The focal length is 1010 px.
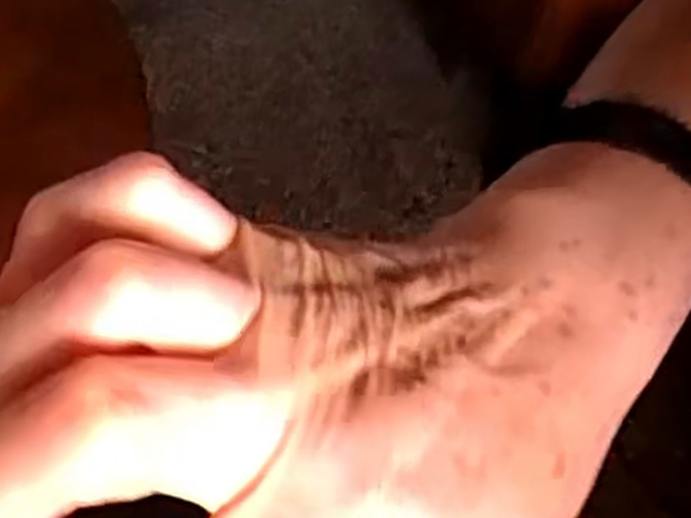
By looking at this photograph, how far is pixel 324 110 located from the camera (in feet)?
5.423

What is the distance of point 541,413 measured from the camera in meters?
0.220

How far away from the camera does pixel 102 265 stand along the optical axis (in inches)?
6.68

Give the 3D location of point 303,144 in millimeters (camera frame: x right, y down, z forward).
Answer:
(-69, -188, 1637)

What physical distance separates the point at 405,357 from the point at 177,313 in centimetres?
5.1

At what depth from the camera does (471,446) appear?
20.3cm

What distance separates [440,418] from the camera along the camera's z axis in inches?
7.98

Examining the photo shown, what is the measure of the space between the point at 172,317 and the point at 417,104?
1.525 m

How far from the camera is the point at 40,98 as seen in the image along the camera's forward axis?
0.554 m

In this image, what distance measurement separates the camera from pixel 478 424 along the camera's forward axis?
20.7 centimetres

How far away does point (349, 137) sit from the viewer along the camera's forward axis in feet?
5.411

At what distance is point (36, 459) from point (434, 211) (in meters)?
1.673

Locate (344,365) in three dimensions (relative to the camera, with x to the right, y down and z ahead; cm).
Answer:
(-0.1, 2.0, 19.8)

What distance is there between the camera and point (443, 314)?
0.728 feet

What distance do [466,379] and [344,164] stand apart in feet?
4.809

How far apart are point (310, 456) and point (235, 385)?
19 millimetres

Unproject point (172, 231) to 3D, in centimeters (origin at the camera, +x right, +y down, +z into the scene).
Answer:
(-3.5, -0.6, 20.0)
